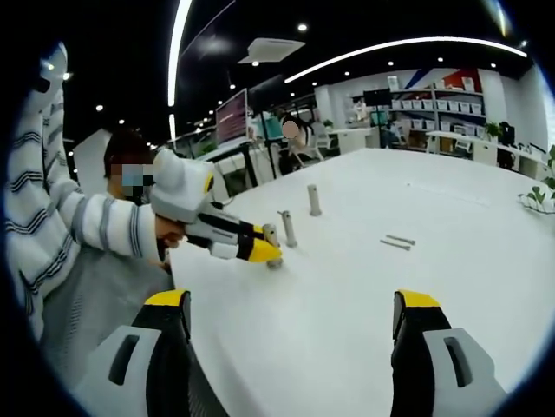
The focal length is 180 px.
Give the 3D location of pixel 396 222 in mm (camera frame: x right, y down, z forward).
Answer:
(205, 19, 299)

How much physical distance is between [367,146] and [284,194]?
3534 millimetres

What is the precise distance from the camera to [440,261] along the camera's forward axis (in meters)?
0.186

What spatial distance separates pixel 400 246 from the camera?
244 millimetres

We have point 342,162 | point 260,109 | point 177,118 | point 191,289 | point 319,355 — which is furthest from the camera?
point 177,118

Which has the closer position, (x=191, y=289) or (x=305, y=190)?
(x=191, y=289)

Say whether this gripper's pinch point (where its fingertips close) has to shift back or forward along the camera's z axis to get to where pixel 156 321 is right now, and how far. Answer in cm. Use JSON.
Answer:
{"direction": "back", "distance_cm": 6.6}

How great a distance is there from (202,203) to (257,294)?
0.136m

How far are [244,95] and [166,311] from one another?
0.824m

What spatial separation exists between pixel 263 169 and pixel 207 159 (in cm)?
162.1

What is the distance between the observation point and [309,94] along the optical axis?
17.194 feet

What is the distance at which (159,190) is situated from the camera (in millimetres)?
166

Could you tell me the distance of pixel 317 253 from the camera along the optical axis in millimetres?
280

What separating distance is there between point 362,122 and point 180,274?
15.355 feet

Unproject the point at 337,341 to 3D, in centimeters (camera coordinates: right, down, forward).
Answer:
(5.1, 12.8, 14.4)

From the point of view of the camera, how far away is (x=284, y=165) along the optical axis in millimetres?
2431

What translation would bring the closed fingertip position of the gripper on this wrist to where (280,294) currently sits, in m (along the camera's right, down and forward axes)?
(-0.012, 0.044, 0.094)

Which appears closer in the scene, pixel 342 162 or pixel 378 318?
pixel 378 318

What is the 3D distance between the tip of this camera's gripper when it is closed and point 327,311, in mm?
85

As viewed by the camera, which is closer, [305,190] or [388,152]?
[305,190]

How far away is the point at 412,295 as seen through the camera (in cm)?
8.3

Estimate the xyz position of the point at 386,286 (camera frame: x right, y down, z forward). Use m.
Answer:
(0.122, 0.090, 0.189)

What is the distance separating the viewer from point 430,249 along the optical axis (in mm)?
213

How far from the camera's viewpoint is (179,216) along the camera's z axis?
0.181 m

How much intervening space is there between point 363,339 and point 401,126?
523.1cm

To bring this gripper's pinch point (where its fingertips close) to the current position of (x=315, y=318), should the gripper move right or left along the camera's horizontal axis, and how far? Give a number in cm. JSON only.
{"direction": "right", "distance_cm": 2.7}

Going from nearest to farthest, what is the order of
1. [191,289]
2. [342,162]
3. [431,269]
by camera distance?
[431,269], [191,289], [342,162]
